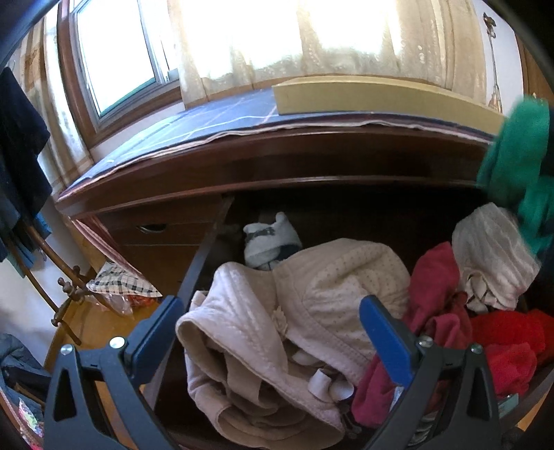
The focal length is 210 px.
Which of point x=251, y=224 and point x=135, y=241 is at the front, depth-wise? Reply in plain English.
Between point x=135, y=241 and point x=251, y=224, the nearer to the camera turns out to be point x=251, y=224.
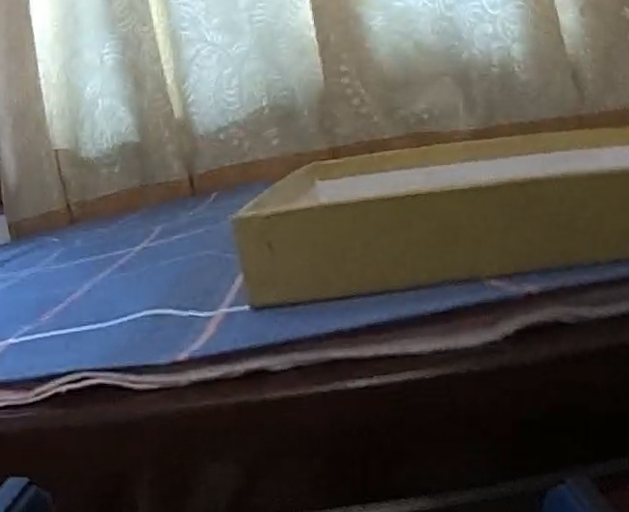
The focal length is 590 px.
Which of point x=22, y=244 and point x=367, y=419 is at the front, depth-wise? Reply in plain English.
Between point x=367, y=419 and point x=22, y=244, the nearer to the camera turns out to be point x=367, y=419.
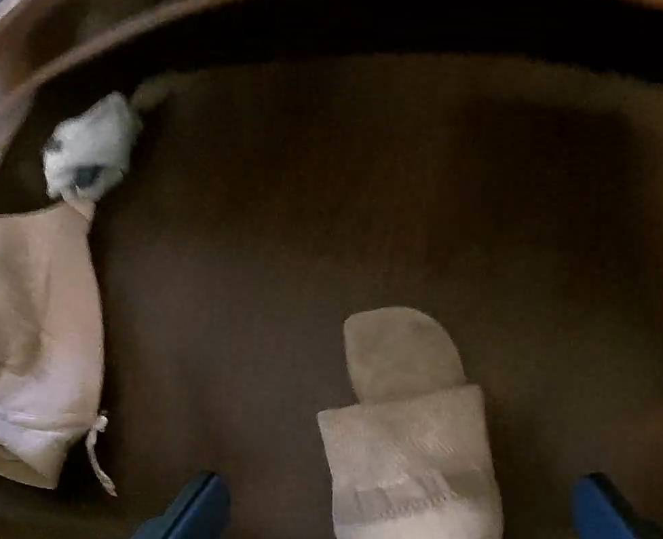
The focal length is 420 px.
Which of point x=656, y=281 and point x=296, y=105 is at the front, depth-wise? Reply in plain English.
Between point x=296, y=105 and point x=656, y=281, the nearer to the camera turns out to be point x=656, y=281.
